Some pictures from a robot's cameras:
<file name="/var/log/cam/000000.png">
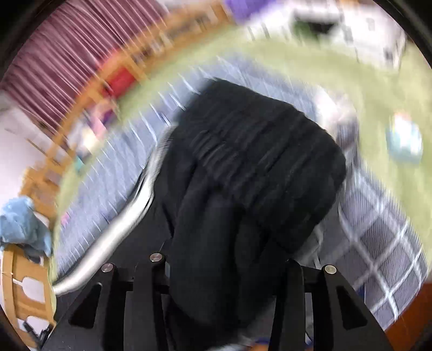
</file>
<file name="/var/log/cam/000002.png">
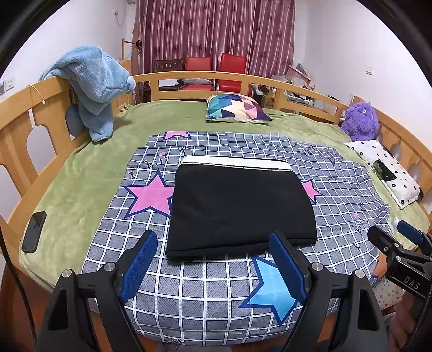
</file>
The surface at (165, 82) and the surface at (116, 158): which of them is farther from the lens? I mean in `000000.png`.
the surface at (165, 82)

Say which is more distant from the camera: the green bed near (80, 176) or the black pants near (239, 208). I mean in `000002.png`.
the green bed

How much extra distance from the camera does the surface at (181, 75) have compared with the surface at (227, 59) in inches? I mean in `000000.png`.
about 4 in

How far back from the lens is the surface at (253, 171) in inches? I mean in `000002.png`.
about 17 in

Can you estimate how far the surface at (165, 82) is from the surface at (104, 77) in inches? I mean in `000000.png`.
about 18 in

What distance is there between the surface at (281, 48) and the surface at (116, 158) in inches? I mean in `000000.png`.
about 23 in

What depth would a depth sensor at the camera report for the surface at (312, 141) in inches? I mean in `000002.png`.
about 32 in

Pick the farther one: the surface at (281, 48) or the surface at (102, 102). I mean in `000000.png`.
the surface at (102, 102)

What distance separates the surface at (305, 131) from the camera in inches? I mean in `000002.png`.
about 36 in

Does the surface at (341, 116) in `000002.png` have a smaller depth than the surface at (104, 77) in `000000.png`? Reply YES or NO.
NO

